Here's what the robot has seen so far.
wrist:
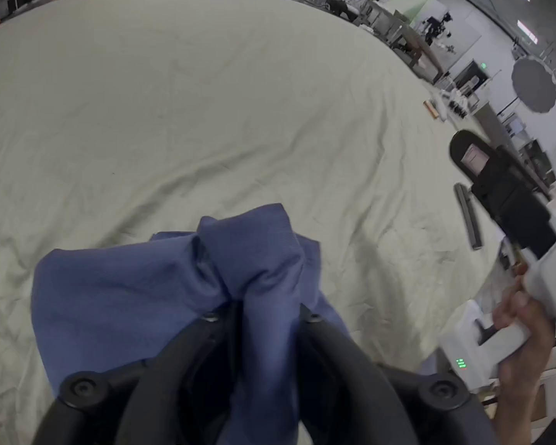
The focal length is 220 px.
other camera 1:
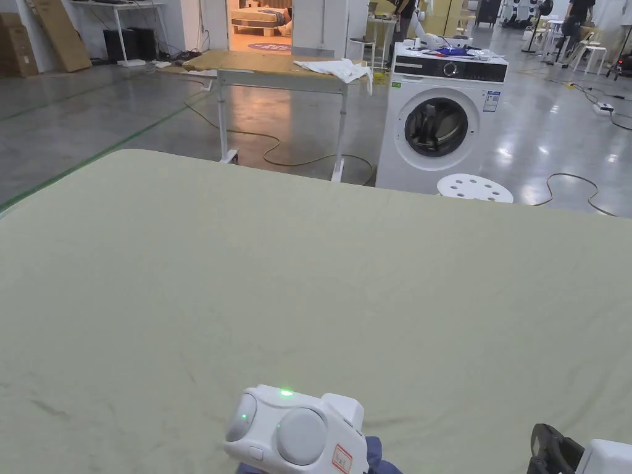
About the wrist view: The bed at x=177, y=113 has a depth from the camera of 20.5 centimeters.
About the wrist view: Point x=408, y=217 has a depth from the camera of 29.7 centimeters.
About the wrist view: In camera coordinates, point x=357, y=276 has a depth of 22.7 centimeters.
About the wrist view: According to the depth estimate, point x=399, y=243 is 27.2 centimeters from the camera.
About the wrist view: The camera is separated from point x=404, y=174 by 33.3 centimeters.
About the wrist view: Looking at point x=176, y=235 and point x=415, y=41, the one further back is point x=415, y=41.
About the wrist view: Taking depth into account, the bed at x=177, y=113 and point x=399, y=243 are 32.3 centimeters apart.
